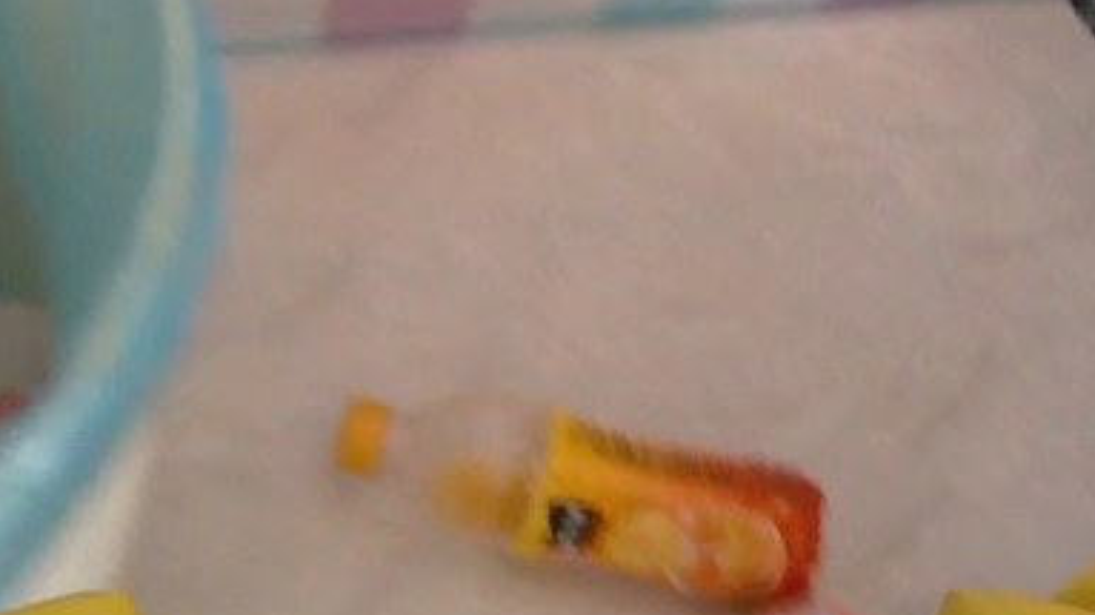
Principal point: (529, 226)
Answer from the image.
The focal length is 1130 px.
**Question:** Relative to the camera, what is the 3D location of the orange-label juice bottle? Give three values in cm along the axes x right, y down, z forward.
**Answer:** (7.1, 11.9, 44.9)

